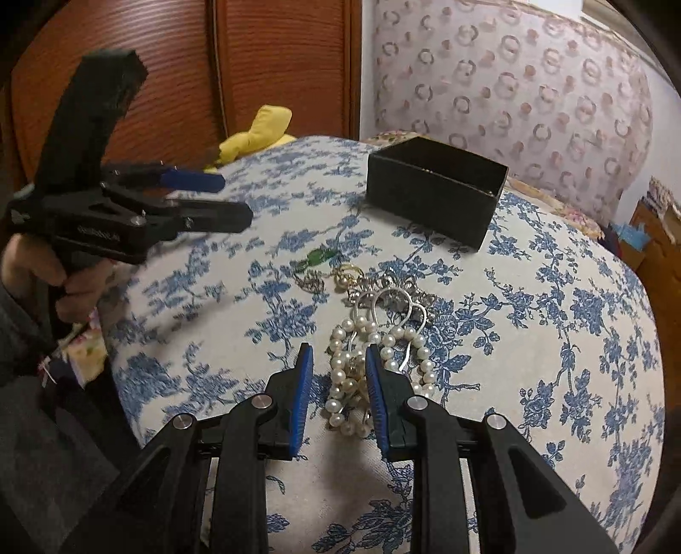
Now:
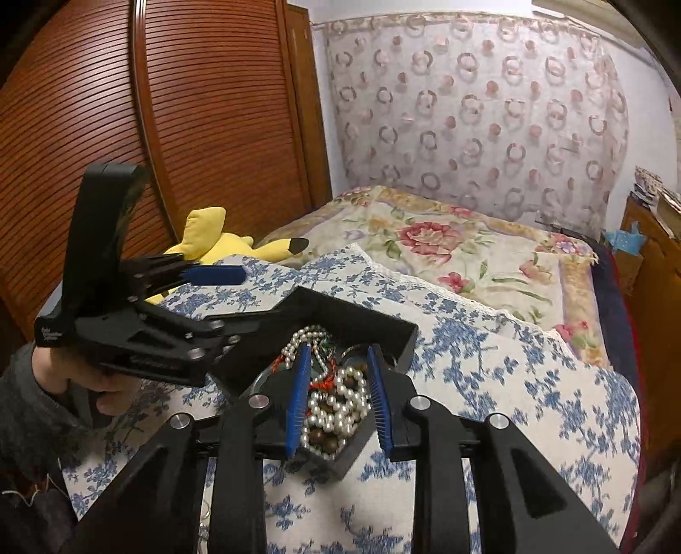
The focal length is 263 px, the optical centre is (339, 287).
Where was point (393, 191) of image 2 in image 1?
hidden
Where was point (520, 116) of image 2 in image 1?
[551, 102]
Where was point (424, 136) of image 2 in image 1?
[458, 99]
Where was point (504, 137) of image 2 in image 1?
[533, 116]
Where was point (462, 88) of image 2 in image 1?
[502, 65]
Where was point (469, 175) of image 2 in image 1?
[495, 143]
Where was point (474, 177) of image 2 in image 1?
[500, 146]
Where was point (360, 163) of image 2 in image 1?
[392, 114]
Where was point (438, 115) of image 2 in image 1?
[475, 84]
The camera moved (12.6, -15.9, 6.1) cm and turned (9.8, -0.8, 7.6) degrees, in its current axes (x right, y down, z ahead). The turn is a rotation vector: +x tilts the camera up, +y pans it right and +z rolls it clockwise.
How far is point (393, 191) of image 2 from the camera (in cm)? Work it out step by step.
Match in image 1: hidden, so can't triangulate
Depth: about 129.7 cm
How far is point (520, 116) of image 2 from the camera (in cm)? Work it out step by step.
Match in image 1: (551, 102)
Lens distortion: too large to triangulate
Depth: about 113.3 cm
